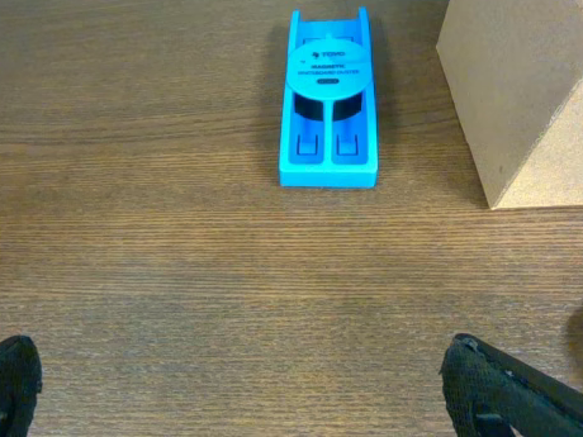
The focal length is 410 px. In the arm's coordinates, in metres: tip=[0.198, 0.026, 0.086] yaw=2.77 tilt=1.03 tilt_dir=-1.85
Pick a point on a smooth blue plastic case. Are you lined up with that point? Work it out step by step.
Smooth blue plastic case: at (327, 151)
Spot straight below the gripper: (276, 408)
Error right in the image ≈ 0.033 m
Error up in the image ≈ 0.124 m
Image right, in the arm's axes = (cos(yaw), sin(yaw)) = (cos(2.77), sin(2.77)) = (-0.932, 0.363)
Image up, in the arm's axes = (-sin(yaw), cos(yaw)) = (-0.363, -0.932)
Move = error right × image right + error up × image up = 0.033 × (-0.932, 0.363) + 0.124 × (-0.363, -0.932) = (-0.076, -0.104) m
Target = tip + move = (0.198, 0.026) + (-0.076, -0.104) = (0.122, -0.078) m
Distance to move = √((-0.076)² + (-0.104)²) = 0.129 m
Lined up (within 0.02 m)? 0.129 ≥ 0.02, so no
